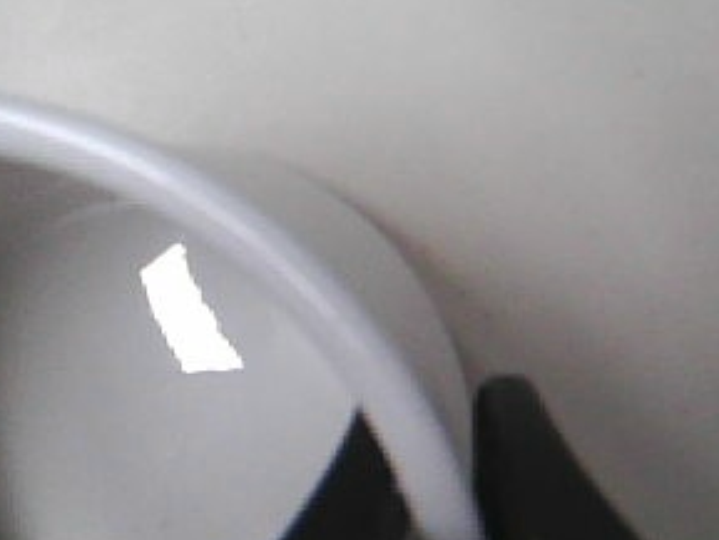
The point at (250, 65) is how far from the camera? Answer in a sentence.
The range from the camera to the point at (250, 65) is 18.4 centimeters.
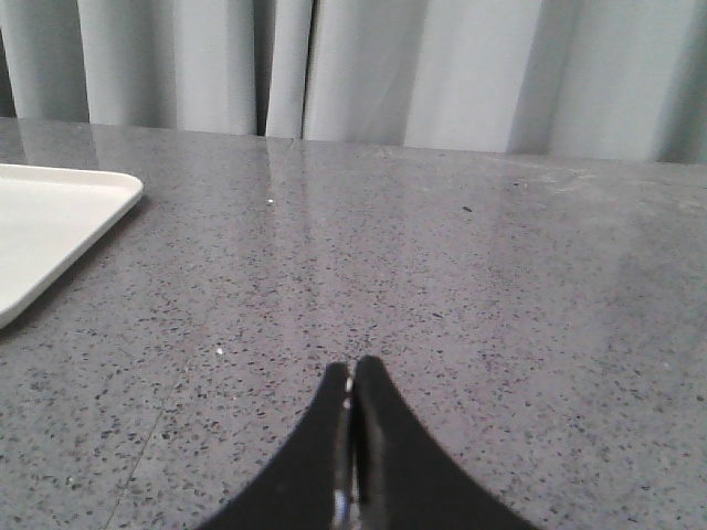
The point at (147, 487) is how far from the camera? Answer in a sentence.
The range from the camera to the point at (147, 487) is 18.9 centimeters.
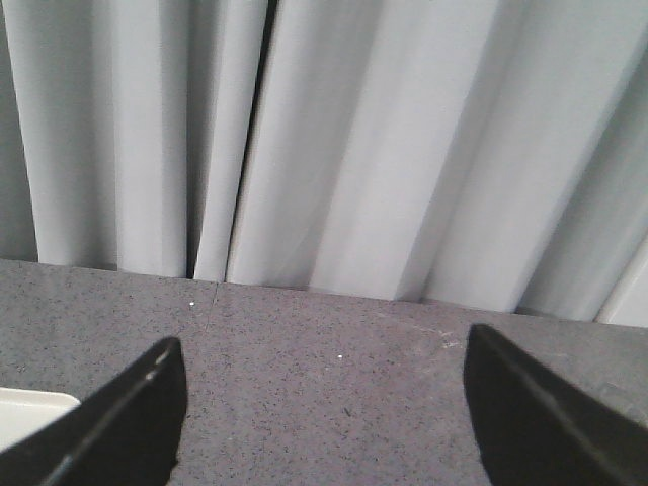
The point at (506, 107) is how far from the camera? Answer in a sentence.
The range from the camera to the point at (506, 107) is 59.2 centimeters.
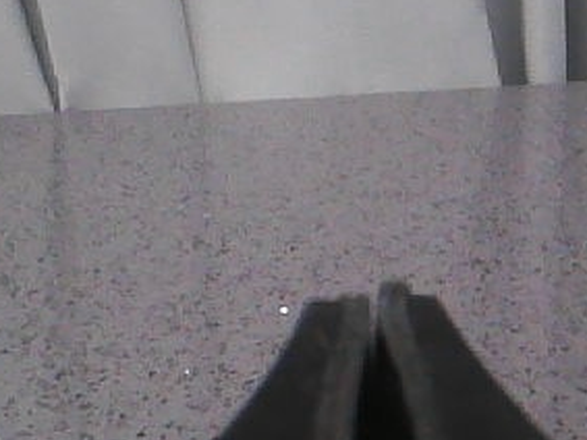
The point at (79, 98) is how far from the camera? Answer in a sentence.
The range from the camera to the point at (79, 98) is 65.1 centimeters.
